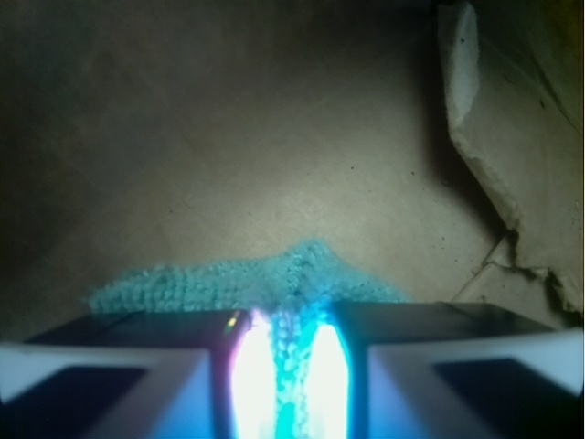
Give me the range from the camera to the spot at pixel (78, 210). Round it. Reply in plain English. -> It's roughly 7 centimetres from the lens.
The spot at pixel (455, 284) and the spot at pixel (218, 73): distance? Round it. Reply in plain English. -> Looks like 7 centimetres.
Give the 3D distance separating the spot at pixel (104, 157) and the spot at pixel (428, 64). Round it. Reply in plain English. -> Roughly 8 centimetres.
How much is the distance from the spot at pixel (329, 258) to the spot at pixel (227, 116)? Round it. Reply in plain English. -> I get 4 centimetres.
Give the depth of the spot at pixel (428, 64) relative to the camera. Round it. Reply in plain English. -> 7 centimetres.
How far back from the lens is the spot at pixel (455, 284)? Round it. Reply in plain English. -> About 7 centimetres from the camera.
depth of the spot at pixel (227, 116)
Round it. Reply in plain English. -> Estimated at 7 centimetres.
